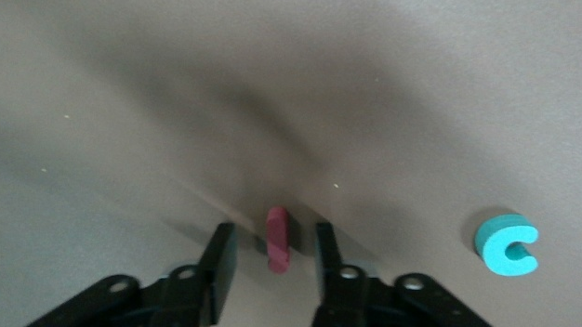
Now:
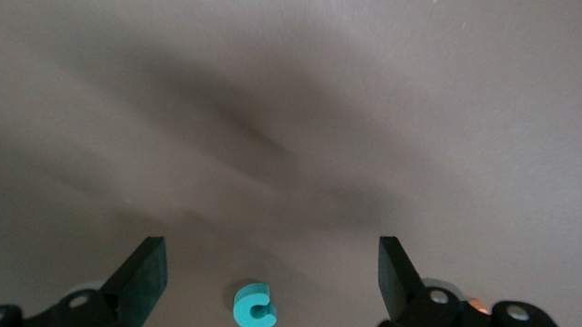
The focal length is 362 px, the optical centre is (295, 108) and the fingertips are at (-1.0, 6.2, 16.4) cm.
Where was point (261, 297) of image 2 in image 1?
[520, 231]
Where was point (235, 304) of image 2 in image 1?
[482, 238]
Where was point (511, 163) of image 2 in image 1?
out of view
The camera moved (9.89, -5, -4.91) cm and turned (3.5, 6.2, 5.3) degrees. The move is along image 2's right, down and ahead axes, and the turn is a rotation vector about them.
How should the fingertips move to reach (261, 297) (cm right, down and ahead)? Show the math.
Same point in image 1: (520, 231)
Lens distortion: small
Without the rotation = (520, 231) rotated by (-3.5, -6.2, -5.3) degrees = (484, 229)
Parallax in x = 484 − 261 = 223 px
Pixels from centre = 484 − 295 = 189 px
Depth = (focal length × move right − pixels from centre × move ahead) / parallax = (362 × 9.89 − 189 × (-4.91)) / 223 = (3580.18 − (-927.99)) / 223 = 4508.17 / 223 = 20.2 cm
Right of the camera ≈ -1.9 cm
Down from the camera ≈ 10.7 cm
Offset = (right, down, depth) − fingertips = (-1.9, 10.7, 20.2) − (-1.0, 6.2, 16.4) = (-0.9, 4.5, 3.8) cm
Between the fingers? no
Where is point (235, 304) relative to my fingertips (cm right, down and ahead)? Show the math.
Same point in image 1: (482, 238)
Lens distortion: small
Without the rotation = (482, 238) rotated by (-3.5, -6.2, -5.3) degrees = (450, 241)
Parallax in x = 450 − 235 = 215 px
Pixels from centre = 450 − 295 = 155 px
Depth = (focal length × move right − pixels from centre × move ahead) / parallax = (362 × 9.89 − 155 × (-4.91)) / 215 = (3580.18 − (-761.05)) / 215 = 4341.23 / 215 = 20.2 cm
Right of the camera ≈ -3.4 cm
Down from the camera ≈ 11.1 cm
Offset = (right, down, depth) − fingertips = (-3.4, 11.1, 20.2) − (-1.0, 6.2, 16.4) = (-2.4, 4.9, 3.8) cm
Between the fingers? no
